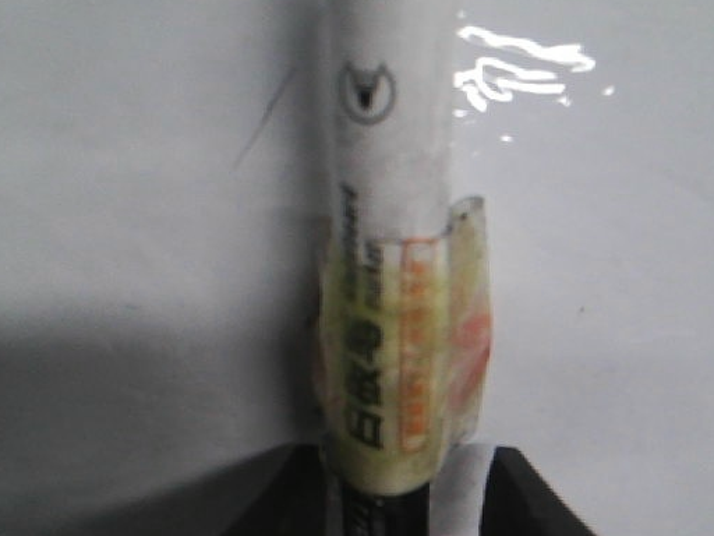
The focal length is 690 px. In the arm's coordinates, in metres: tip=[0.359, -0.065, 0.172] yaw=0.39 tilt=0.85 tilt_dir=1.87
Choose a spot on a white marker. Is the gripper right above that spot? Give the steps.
White marker: pixel (385, 342)
Going straight down, the gripper lands at: (405, 495)
Error right in the picture ≈ -0.008 m
Error up in the picture ≈ 0.011 m
Picture right, in the arm's axes = (cos(yaw), sin(yaw)) = (cos(0.39), sin(0.39)) = (0.925, 0.380)
Picture up, in the arm's axes = (-sin(yaw), cos(yaw)) = (-0.380, 0.925)
Move = error right · picture right + error up · picture up = -0.008 · (0.925, 0.380) + 0.011 · (-0.380, 0.925) = (-0.012, 0.007) m
Goal = tip + move = (0.359, -0.065) + (-0.012, 0.007) = (0.347, -0.058) m
Distance to move = √((-0.012)² + 0.007²) = 0.014 m
Lined up (within 0.02 m)? 0.014 < 0.02, so yes
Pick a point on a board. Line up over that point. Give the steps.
Board: pixel (658, 274)
Going straight down, the gripper lands at: (405, 495)
Error right in the picture ≈ 0.041 m
Error up in the picture ≈ 0.037 m
Picture right, in the arm's axes = (cos(yaw), sin(yaw)) = (cos(0.39), sin(0.39)) = (0.925, 0.380)
Picture up, in the arm's axes = (-sin(yaw), cos(yaw)) = (-0.380, 0.925)
Move = error right · picture right + error up · picture up = 0.041 · (0.925, 0.380) + 0.037 · (-0.380, 0.925) = (0.024, 0.050) m
Goal = tip + move = (0.359, -0.065) + (0.024, 0.050) = (0.383, -0.015) m
Distance to move = √(0.024² + 0.050²) = 0.055 m
Already lined up (within 0.02 m)? 0.055 ≥ 0.02, so no
